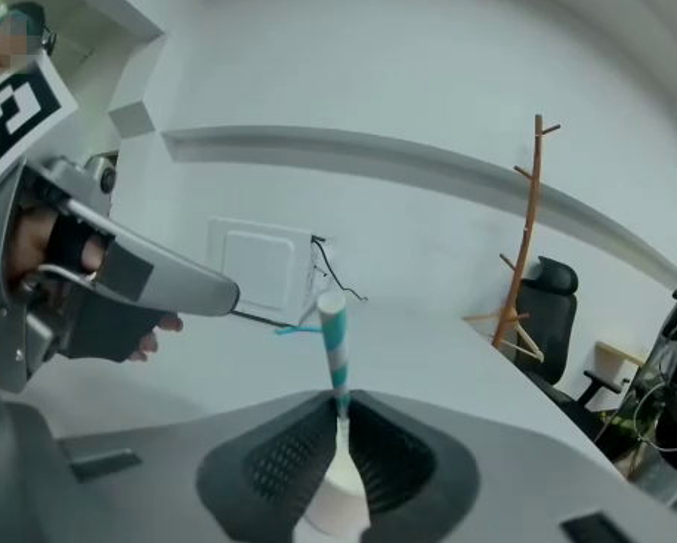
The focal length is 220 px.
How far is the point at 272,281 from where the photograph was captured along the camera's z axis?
1.783 ft

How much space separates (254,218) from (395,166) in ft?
2.537

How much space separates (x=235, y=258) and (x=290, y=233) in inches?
6.37

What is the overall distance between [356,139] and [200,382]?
1092 millimetres

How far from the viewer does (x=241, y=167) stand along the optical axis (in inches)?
43.98

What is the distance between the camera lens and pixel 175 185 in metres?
1.174

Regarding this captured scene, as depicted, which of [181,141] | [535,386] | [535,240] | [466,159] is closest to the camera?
[535,386]

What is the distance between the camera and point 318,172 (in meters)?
1.078

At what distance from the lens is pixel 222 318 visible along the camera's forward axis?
1.772 ft

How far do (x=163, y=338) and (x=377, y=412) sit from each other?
19.70 inches

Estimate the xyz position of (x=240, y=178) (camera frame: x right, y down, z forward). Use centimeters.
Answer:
(-54.0, -51.7, 112.5)

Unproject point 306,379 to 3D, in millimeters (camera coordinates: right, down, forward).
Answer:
(-59, 200, 384)

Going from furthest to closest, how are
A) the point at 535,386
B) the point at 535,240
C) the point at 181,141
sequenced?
the point at 181,141 → the point at 535,240 → the point at 535,386

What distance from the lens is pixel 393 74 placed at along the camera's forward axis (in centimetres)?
84.7

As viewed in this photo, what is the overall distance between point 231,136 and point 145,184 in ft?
1.930

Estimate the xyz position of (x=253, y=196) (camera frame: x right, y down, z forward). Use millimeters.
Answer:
(-457, -409, 1130)

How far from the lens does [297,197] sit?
1106mm

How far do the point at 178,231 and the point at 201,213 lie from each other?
0.216m

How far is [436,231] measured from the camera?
105.4 cm

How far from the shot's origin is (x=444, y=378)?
0.462m

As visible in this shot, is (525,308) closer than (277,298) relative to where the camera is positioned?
No

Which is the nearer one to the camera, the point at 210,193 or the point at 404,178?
the point at 404,178

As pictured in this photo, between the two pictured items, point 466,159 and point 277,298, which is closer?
point 277,298
